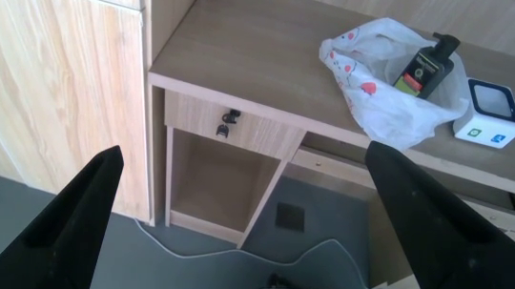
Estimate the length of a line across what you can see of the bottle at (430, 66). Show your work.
Real size ≈ 6.4 cm
Edges: (416, 55), (444, 76)
Size in the image = √((444 − 416)² + (76 − 55)²) = 35 px
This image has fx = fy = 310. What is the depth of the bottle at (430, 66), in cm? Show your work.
Distance = focal length × real size / size in the image = 310 × 6.4 / 35 = 56.7 cm
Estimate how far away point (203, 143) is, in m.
1.21
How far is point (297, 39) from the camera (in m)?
0.71
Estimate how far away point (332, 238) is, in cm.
117.5
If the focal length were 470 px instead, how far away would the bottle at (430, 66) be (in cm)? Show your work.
Distance = focal length × real size / size in the image = 470 × 6.4 / 35 = 85.9 cm
